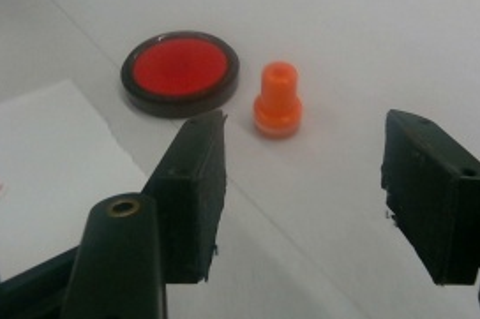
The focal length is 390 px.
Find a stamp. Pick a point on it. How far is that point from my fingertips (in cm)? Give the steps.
Where the fingertips would meet: pixel (301, 141), depth ≈ 11.2 cm
Stamp: pixel (277, 99), depth ≈ 19.2 cm
Forward = object depth - fingertip depth = 19.2 - 11.2 = 8.0 cm
Right of the fingertips ≈ -0.5 cm
Down from the fingertips ≈ -1.6 cm
Straight-line distance = √(forward² + right² + down²) = √(8.0² + (-0.5)² + (-1.6)²) = 8.2 cm
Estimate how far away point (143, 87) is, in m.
0.214
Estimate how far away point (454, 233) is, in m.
0.073
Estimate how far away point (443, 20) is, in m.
0.293
